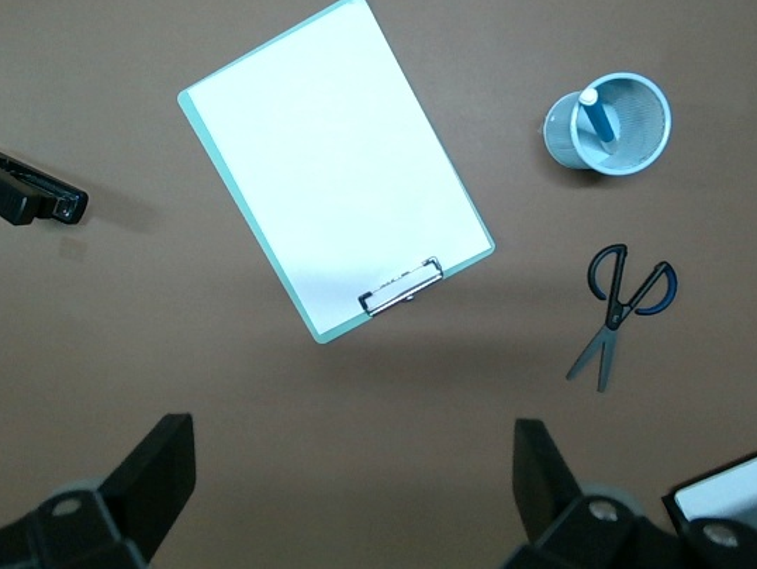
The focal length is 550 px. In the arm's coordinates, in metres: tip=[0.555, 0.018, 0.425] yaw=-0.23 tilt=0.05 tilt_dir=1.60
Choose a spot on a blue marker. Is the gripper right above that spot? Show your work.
Blue marker: at (591, 117)
Where the gripper would land: (386, 262)
Offset right in the image: about 0.188 m
Offset up in the image: about 0.139 m
Image right, in the arm's axes = (cos(yaw), sin(yaw)) = (cos(-0.23), sin(-0.23)) = (0.974, -0.228)
Image up, in the arm's axes = (-sin(yaw), cos(yaw)) = (0.228, 0.974)
Move = offset right * image right + offset up * image up = 0.188 * (0.974, -0.228) + 0.139 * (0.228, 0.974) = (0.215, 0.093) m
Goal = tip + move = (0.555, 0.018) + (0.215, 0.093) = (0.770, 0.111) m
Distance to move = sqrt(0.215^2 + 0.093^2) = 0.234 m
Lined up (within 0.02 m)? 0.234 >= 0.02, so no
